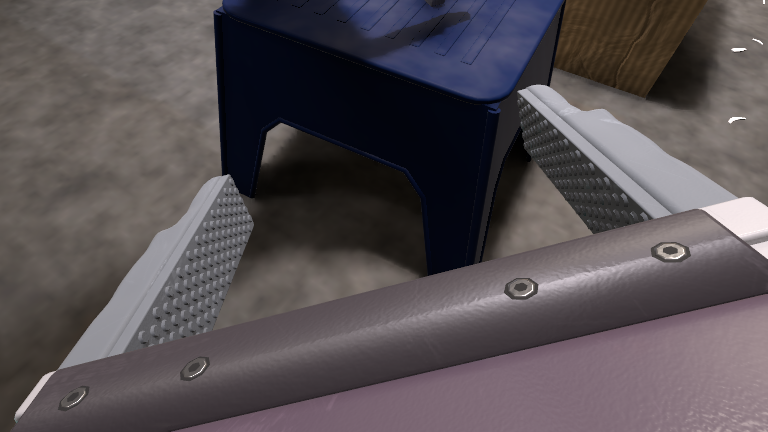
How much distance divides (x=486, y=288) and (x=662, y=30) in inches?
24.76

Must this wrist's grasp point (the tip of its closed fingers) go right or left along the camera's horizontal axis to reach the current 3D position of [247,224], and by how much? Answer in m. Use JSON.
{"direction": "left", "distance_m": 0.051}

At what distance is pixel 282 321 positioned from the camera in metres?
0.077

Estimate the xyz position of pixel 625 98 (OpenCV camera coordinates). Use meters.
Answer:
(0.318, -0.155, 0.633)

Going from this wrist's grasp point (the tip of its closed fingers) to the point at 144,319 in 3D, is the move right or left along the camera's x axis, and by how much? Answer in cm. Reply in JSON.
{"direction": "left", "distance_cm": 5.4}

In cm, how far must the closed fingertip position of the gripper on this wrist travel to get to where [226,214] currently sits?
5.9

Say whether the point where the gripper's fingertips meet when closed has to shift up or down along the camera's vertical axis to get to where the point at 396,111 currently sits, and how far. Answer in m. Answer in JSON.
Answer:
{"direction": "up", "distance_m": 0.055}

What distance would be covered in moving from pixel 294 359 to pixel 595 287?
0.043 m

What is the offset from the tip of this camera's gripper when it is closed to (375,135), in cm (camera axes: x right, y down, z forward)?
(-0.4, -4.2, 18.9)

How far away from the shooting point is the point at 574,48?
0.633 m

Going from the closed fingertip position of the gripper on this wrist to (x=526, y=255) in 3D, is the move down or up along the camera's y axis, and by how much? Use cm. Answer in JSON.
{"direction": "down", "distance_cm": 2.7}

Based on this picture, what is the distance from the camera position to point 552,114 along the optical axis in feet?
0.478

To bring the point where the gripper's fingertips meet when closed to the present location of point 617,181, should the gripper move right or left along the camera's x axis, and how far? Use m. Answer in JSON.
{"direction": "right", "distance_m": 0.054}

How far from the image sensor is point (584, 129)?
0.129 m

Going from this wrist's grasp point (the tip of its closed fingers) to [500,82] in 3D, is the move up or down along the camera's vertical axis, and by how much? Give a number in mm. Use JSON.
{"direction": "up", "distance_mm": 68}

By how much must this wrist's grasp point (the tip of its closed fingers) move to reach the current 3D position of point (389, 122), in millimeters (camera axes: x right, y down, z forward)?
(7, -49, 174)

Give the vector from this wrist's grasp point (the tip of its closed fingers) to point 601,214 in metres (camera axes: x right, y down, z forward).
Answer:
(0.055, 0.020, -0.068)

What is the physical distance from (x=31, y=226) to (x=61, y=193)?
4.4 cm

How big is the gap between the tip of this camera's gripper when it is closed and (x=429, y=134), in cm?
17.2

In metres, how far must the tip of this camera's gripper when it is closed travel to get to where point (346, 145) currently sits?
0.214
